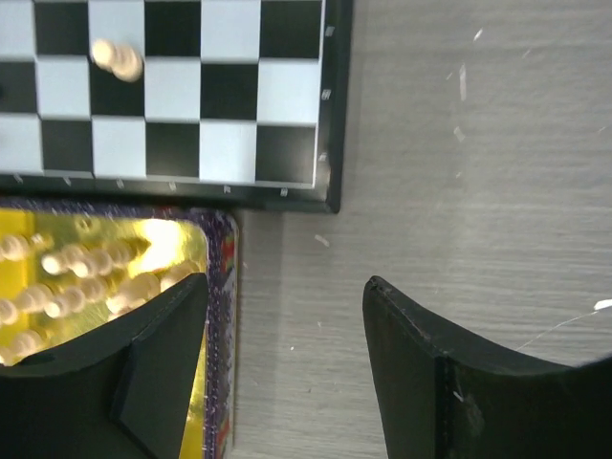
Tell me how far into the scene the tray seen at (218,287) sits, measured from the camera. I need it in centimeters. 20.8
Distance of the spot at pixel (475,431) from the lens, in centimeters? 6.1
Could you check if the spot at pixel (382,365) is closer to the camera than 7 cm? No
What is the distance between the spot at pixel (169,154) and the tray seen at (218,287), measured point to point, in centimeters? 8.0
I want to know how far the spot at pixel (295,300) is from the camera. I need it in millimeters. 250
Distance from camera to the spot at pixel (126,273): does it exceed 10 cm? Yes
